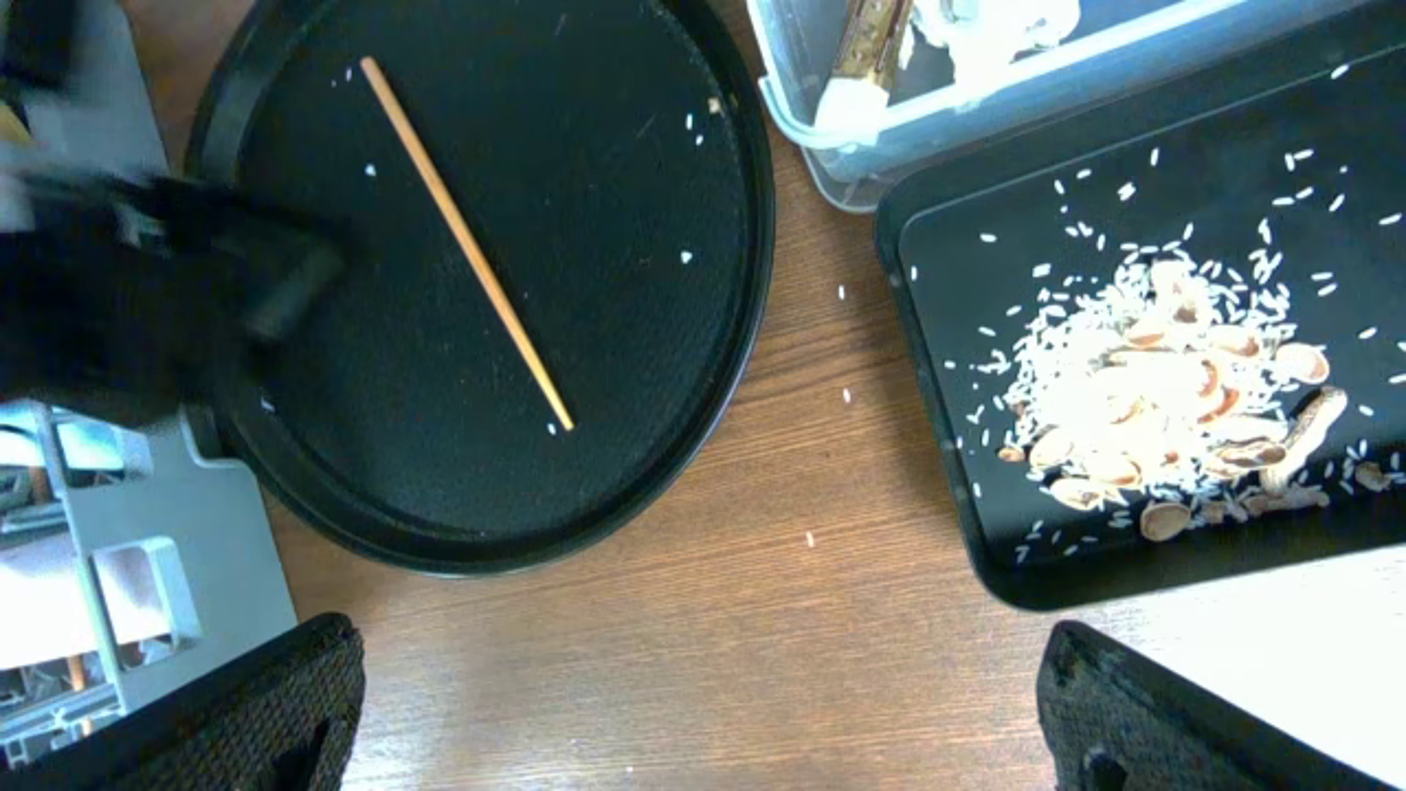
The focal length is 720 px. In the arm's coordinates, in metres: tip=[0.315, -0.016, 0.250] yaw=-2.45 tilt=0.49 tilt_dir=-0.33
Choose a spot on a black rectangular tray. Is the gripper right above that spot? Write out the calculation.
Black rectangular tray: at (1143, 354)
Where the gripper would land: (844, 460)
Gap right in the picture ~ 0.129 m
Gap up in the picture ~ 0.051 m
Picture right, in the arm's axes = (cos(yaw), sin(yaw)) = (cos(-2.45), sin(-2.45)) = (-0.770, -0.638)
Picture up, in the arm's axes = (-sin(yaw), cos(yaw)) = (0.638, -0.770)
Move = gap right * picture right + gap up * picture up = 0.129 * (-0.770, -0.638) + 0.051 * (0.638, -0.770) = (-0.067, -0.122) m
Target = tip + move = (0.315, -0.016) + (-0.067, -0.122) = (0.248, -0.138) m
Length of the move = sqrt((-0.067)**2 + (-0.122)**2) = 0.139 m
Lined up (within 0.02 m)? 0.139 >= 0.02, so no
